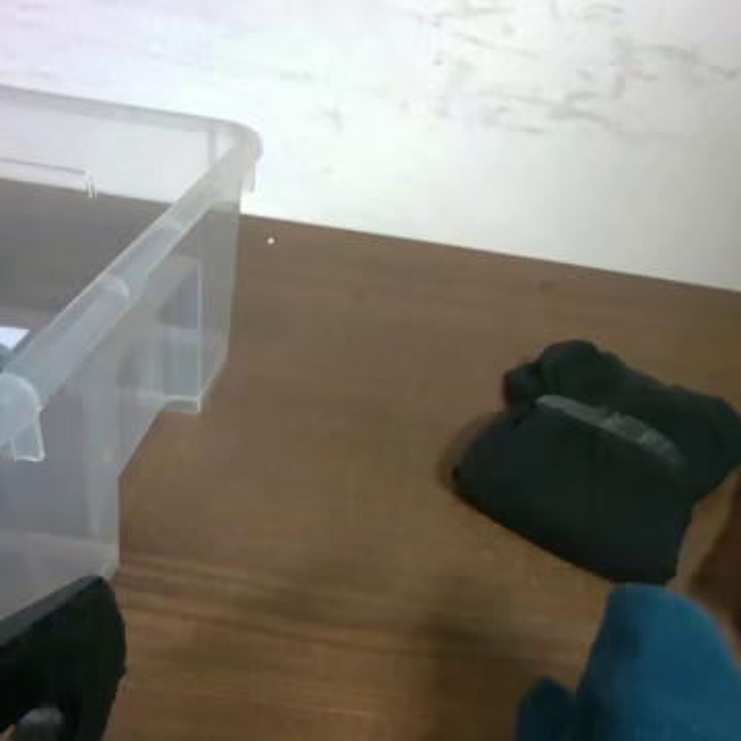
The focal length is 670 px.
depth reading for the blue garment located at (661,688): 15.6 cm
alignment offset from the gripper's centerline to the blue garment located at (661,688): right by 5.2 cm, down by 6.3 cm
